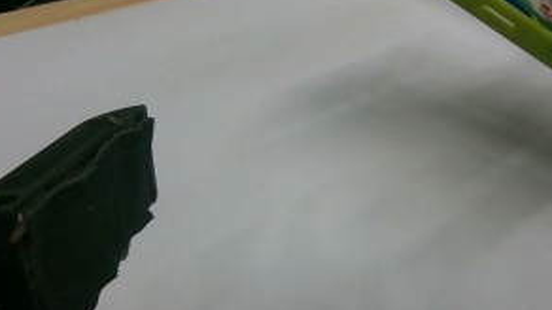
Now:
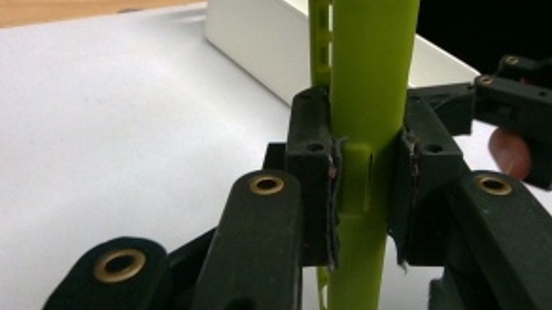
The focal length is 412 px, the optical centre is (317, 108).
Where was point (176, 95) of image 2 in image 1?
[393, 2]
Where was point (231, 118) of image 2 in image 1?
[440, 15]
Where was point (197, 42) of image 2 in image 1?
out of view
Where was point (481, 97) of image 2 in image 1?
moved
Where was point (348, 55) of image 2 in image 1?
moved
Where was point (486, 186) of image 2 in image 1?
on the gripper
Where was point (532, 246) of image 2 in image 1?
on the gripper
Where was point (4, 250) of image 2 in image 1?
[307, 83]
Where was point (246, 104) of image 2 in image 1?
[451, 6]
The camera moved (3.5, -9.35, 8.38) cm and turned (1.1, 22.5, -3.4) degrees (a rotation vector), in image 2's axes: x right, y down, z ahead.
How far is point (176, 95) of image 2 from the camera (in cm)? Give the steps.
Match in image 1: (393, 2)
Lens distortion: small
Without the rotation = (393, 2) rotated by (-1.1, -22.5, 3.4) degrees = (235, 10)
Disparity in y = 10 − 95 = -85 px
Pixels from centre = 10 − 108 = -98 px
Depth = (focal length × move down − pixels from centre × move ahead) / disparity = (412 × (-9.35) − (-98) × 8.38) / (-85) = (-3852.2 − (-821.24)) / (-85) = -3030.96 / (-85) = 35.7 cm
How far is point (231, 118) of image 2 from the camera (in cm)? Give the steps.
Match in image 1: (440, 15)
Lens distortion: small
Without the rotation = (440, 15) rotated by (-1.1, -22.5, 3.4) degrees = (279, 29)
Disparity in y = 29 − 118 = -89 px
Pixels from centre = 29 − 108 = -79 px
Depth = (focal length × move down − pixels from centre × move ahead) / disparity = (412 × (-9.35) − (-79) × 8.38) / (-89) = (-3852.2 − (-662.02)) / (-89) = -3190.18 / (-89) = 35.8 cm
